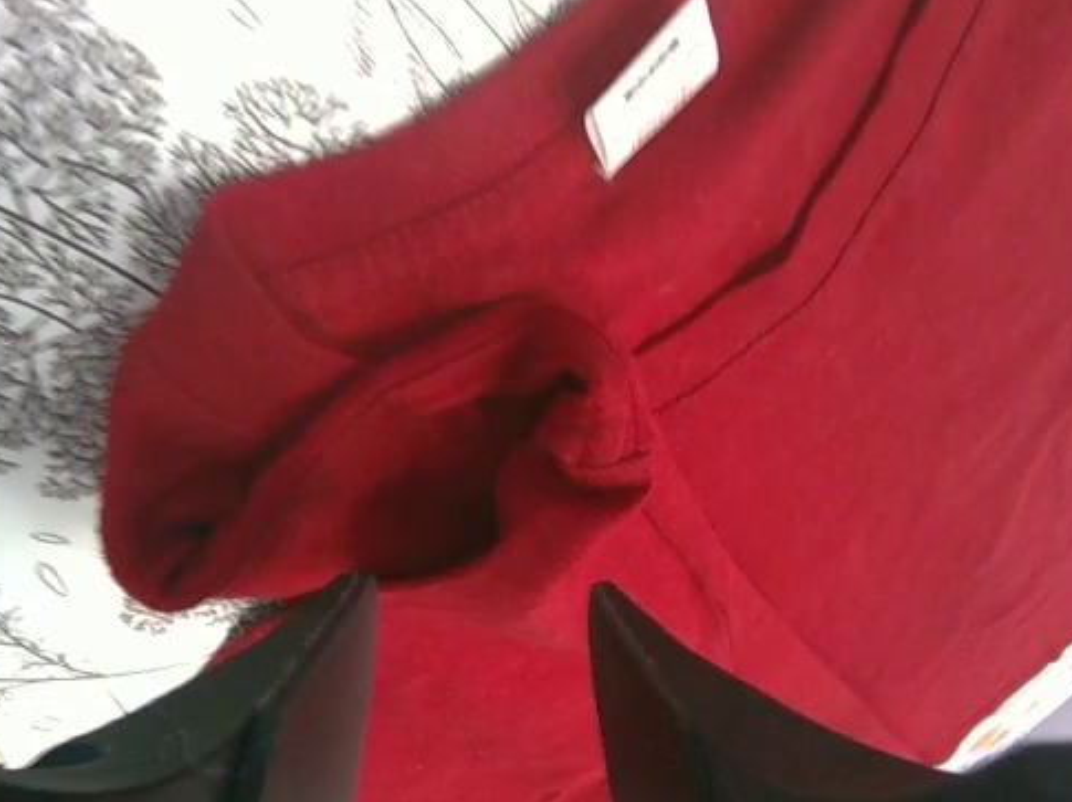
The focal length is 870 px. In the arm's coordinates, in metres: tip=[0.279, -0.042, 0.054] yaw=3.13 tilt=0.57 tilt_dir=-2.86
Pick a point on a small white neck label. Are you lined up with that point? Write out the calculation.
Small white neck label: pixel (679, 60)
Spot straight below the gripper: (447, 564)
Gap right in the image ≈ 0.054 m
Gap up in the image ≈ 0.073 m
Image right, in the arm's axes = (cos(yaw), sin(yaw)) = (cos(3.13), sin(3.13)) = (-1.000, 0.012)
Image up, in the arm's axes = (-sin(yaw), cos(yaw)) = (-0.012, -1.000)
Move = gap right × image right + gap up × image up = 0.054 × (-1.000, 0.012) + 0.073 × (-0.012, -1.000) = (-0.055, -0.072) m
Goal = tip + move = (0.279, -0.042) + (-0.055, -0.072) = (0.224, -0.114) m
Distance to move = √((-0.055)² + (-0.072)²) = 0.091 m
Lined up (within 0.02 m)? 0.091 ≥ 0.02, so no
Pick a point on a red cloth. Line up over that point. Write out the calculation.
Red cloth: pixel (841, 381)
Spot straight below the gripper: (447, 564)
Gap right in the image ≈ 0.137 m
Gap up in the image ≈ -0.021 m, ignoring height (the point only appears above the landing spot because of the viewpoint)
Image right, in the arm's axes = (cos(yaw), sin(yaw)) = (cos(3.13), sin(3.13)) = (-1.000, 0.012)
Image up, in the arm's axes = (-sin(yaw), cos(yaw)) = (-0.012, -1.000)
Move = gap right × image right + gap up × image up = 0.137 × (-1.000, 0.012) + (-0.021) × (-0.012, -1.000) = (-0.137, 0.023) m
Goal = tip + move = (0.279, -0.042) + (-0.137, 0.023) = (0.142, -0.019) m
Distance to move = √((-0.137)² + 0.023²) = 0.139 m
Lined up to begin with (within 0.02 m)? 0.139 ≥ 0.02, so no
